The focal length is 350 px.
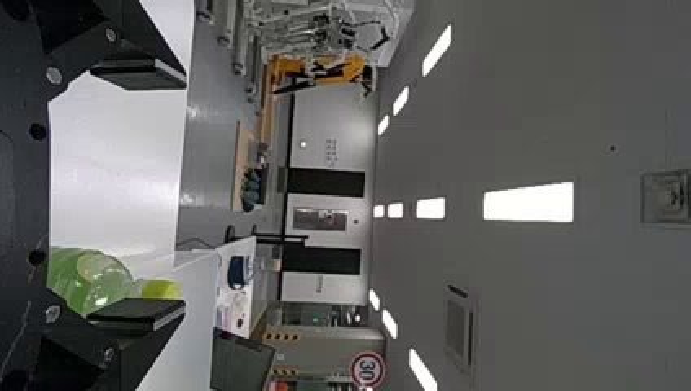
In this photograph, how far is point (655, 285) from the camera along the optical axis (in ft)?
5.153

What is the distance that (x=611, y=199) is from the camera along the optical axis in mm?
1837

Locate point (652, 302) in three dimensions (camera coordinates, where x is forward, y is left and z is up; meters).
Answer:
(1.587, -1.390, -0.494)

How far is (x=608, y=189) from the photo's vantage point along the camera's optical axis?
185.0 cm

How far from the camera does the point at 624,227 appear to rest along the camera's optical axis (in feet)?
5.732

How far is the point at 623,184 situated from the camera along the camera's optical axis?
1770mm

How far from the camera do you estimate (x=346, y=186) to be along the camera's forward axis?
8310mm

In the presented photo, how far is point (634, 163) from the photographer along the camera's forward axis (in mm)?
1719

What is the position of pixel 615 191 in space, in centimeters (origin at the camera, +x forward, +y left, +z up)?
(181.5, -139.6, 1.2)

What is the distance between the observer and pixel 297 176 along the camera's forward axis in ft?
25.564

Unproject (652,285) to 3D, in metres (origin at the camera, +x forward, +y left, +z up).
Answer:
(1.589, -1.393, -0.420)

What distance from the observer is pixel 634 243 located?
168.6cm
